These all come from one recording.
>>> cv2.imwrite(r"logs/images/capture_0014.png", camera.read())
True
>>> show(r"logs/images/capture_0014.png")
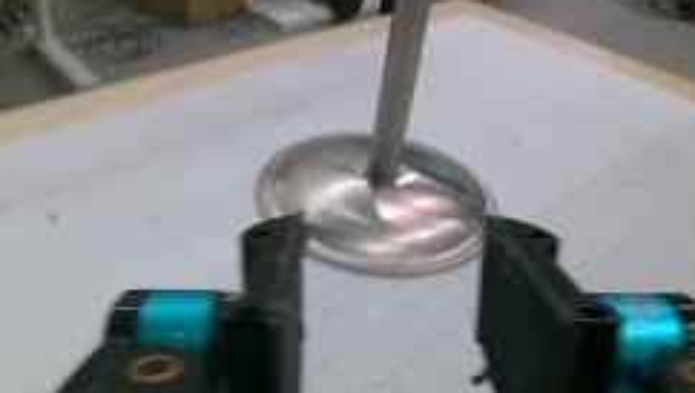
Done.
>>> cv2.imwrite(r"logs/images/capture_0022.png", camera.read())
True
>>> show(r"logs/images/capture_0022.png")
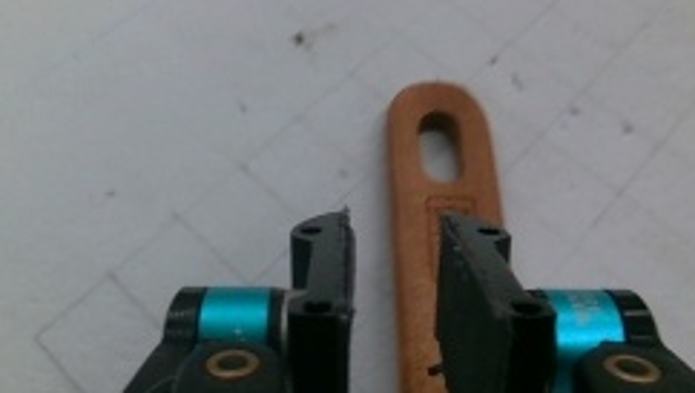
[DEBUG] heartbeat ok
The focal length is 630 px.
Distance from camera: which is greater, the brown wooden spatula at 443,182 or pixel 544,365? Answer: the brown wooden spatula at 443,182
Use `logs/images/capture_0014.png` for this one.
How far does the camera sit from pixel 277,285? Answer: 8.2 cm
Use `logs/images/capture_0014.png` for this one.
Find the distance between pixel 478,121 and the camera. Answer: 49.7 cm
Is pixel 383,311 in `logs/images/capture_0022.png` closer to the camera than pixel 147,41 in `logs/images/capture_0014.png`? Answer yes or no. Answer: yes
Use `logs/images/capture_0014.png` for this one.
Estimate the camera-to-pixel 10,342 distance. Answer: 26.5 cm
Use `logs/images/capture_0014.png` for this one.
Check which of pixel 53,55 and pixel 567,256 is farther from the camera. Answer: pixel 53,55
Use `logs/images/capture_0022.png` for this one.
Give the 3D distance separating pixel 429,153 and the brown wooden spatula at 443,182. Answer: 1.4 cm
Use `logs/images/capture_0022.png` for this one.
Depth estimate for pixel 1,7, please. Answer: 17.3 cm
